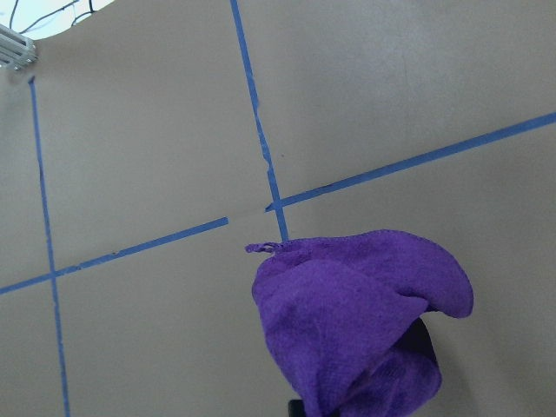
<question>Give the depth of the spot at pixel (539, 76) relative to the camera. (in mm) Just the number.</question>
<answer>398</answer>
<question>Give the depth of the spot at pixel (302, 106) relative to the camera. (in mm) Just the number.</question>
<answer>495</answer>
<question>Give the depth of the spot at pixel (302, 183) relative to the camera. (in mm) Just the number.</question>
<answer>484</answer>
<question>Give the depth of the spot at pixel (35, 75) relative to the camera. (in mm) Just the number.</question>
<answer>699</answer>
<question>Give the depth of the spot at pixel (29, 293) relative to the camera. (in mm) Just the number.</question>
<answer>647</answer>
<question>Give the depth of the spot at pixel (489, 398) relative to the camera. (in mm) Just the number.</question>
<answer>384</answer>
